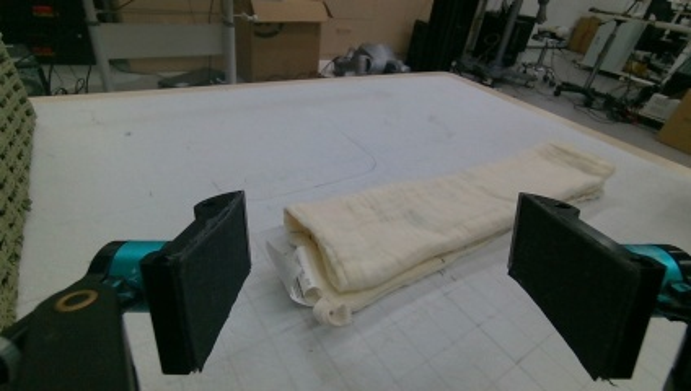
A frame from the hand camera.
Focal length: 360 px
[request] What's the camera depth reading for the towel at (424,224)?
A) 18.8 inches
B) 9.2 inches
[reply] B
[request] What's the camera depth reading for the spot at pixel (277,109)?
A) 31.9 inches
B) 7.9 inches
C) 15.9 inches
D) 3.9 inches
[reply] C
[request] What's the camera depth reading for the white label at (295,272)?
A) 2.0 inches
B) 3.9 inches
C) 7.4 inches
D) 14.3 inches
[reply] C
